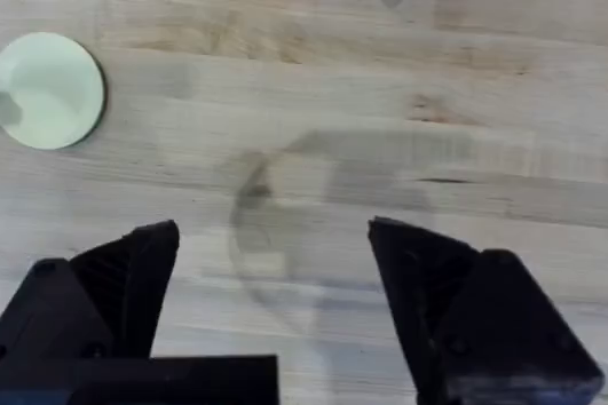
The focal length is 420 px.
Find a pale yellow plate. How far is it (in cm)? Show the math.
Location: (45, 86)
Edge pixels: (4, 49), (87, 132)
Size in pixels = √((87 - 4)² + (132 - 49)²) = 117 px
True size ≈ 11.9 cm
Distance from the camera = focal length · true size / size in pixels = 420 · 11.9 / 117 = 42.7 cm
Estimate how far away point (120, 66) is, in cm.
42.1
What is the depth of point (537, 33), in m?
0.414
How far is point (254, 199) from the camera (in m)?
0.429
